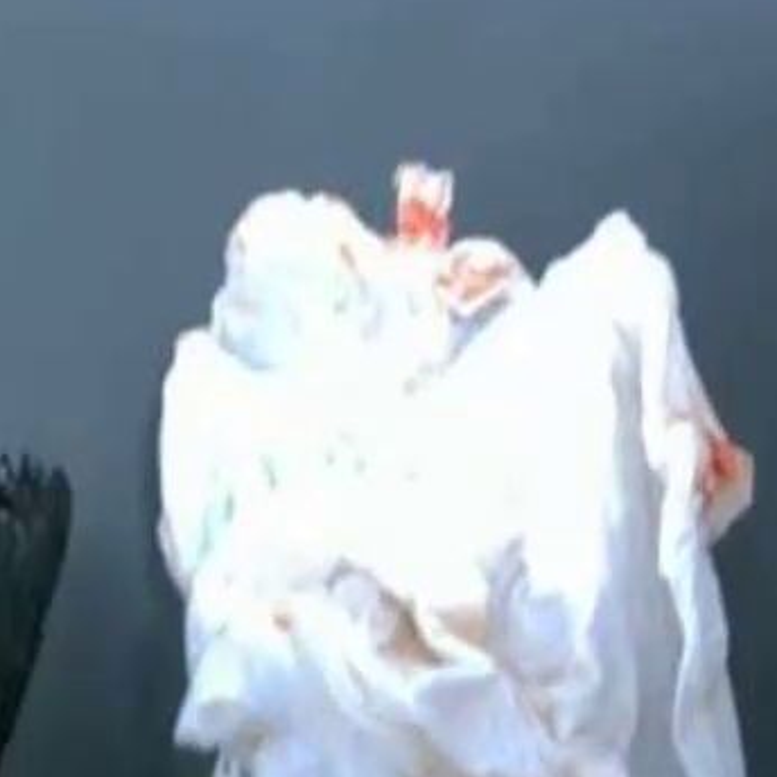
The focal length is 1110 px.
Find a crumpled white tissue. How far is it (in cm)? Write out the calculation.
Pixel: (466, 692)
Edge pixels: (184, 696), (733, 690)
Size in pixels = sqrt((733 - 184)^2 + (696 - 690)^2) = 549 px
Physical size ≈ 4.9 cm
Depth = focal length * physical size / size in pixels = 1110 * 4.9 / 549 = 9.9 cm
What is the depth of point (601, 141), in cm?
14.9
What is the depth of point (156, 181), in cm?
13.8
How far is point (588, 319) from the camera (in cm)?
10.5
